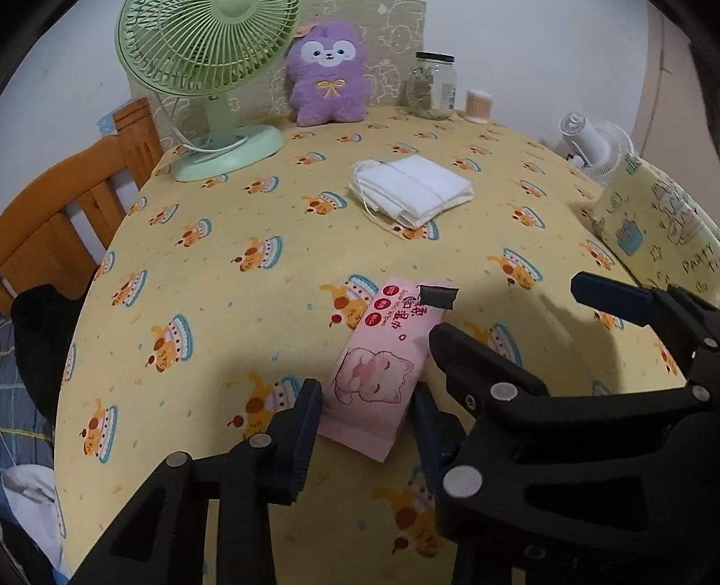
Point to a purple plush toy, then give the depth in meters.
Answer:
(328,74), 0.367 meters

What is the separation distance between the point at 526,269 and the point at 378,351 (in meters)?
0.133

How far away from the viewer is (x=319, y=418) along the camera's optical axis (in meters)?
0.105

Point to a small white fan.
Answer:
(590,146)

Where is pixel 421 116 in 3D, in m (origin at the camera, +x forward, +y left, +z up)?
(0.468, -0.116, 0.343)

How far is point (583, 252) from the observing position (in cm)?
20.2

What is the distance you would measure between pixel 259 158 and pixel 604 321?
1.321 feet

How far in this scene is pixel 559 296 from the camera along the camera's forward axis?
0.166 metres

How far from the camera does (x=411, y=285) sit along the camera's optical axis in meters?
0.152

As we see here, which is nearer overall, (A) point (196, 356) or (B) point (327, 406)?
(B) point (327, 406)

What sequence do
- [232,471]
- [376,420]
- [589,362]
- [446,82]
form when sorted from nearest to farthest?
[232,471], [376,420], [589,362], [446,82]

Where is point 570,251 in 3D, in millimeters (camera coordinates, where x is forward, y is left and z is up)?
(200, -184, 40)

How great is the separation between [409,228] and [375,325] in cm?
10.3

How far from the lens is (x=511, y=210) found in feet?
0.778

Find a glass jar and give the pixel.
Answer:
(432, 86)

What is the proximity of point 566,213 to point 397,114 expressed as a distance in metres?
0.384

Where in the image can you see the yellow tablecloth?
(230,250)

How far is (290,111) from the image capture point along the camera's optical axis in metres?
0.478

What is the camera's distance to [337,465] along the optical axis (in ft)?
0.340

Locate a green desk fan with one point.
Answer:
[207, 79]

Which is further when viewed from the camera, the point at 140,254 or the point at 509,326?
the point at 140,254

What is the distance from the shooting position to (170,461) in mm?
59
